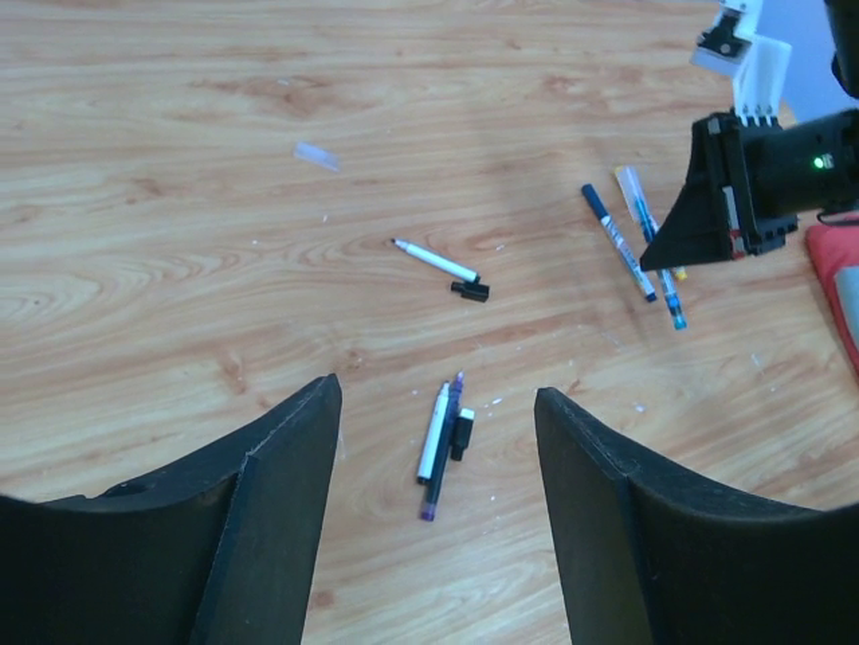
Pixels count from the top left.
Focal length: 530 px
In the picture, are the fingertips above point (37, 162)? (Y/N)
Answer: N.
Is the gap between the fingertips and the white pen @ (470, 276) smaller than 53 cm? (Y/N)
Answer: Y.
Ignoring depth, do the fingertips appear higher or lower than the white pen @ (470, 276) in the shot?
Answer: Lower.
